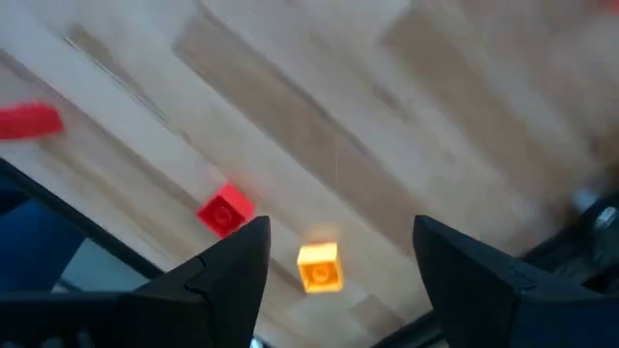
Query: How much reach is still needed along the approach axis to get level with the yellow-orange block at column 319, row 266? Give it in cm. Return JSON.
Result: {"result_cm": 11.8}
Query: How far are the tips of the gripper jaws from the red block at column 225, row 210? Give it in cm. Return JSON.
Result: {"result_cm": 16.3}
Query: Q: in the end effector's frame, how should the end effector translate to align with the yellow-orange block at column 319, row 266? Give it in cm. Return JSON. Count right and down as positive.
Result: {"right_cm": -0.8, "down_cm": 10.4}
